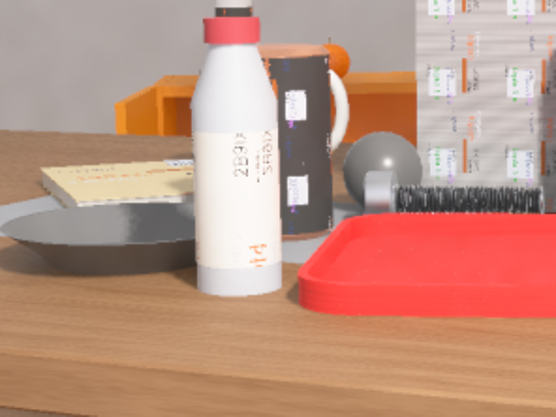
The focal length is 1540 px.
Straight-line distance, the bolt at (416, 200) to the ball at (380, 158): 6 centimetres.
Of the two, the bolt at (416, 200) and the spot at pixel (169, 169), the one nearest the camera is the bolt at (416, 200).
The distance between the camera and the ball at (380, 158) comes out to 106 centimetres.
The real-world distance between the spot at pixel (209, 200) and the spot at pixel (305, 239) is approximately 17 centimetres.
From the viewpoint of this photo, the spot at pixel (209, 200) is 83 centimetres away.
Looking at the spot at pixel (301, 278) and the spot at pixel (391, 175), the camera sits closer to the spot at pixel (301, 278).
